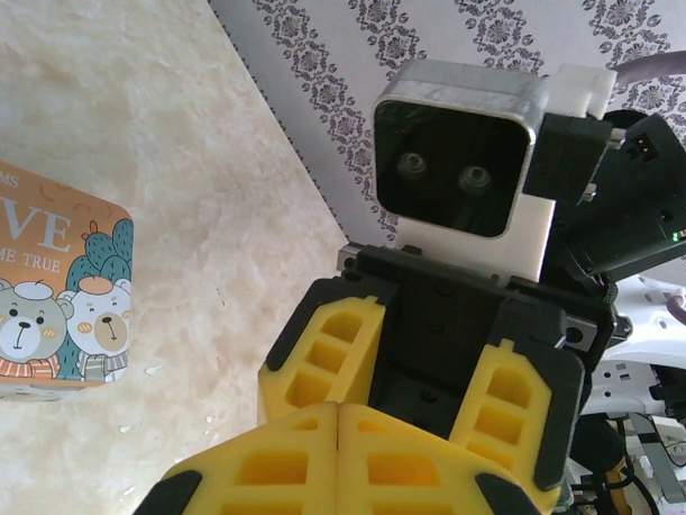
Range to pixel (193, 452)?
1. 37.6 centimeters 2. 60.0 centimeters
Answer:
1
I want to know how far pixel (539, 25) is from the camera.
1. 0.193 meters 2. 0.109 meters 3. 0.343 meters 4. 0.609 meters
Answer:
4
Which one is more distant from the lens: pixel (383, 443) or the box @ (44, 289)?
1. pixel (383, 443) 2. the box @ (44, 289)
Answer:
2
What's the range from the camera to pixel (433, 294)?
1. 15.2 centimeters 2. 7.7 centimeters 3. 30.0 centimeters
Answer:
1
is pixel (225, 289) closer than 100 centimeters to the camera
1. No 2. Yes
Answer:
2
